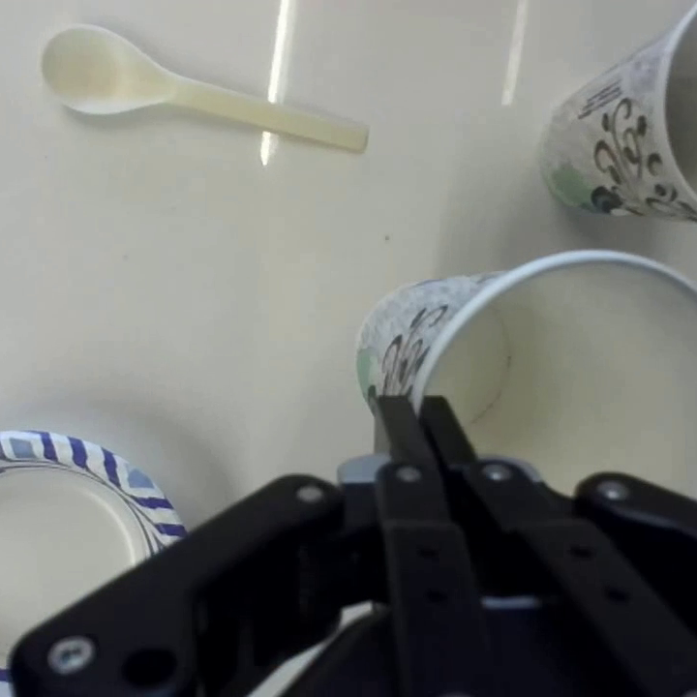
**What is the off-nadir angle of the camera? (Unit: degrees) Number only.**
15

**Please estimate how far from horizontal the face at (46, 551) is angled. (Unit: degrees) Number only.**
3

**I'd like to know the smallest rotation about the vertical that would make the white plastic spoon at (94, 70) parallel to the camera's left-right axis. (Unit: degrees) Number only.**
14

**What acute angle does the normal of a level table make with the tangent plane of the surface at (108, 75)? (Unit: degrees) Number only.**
89

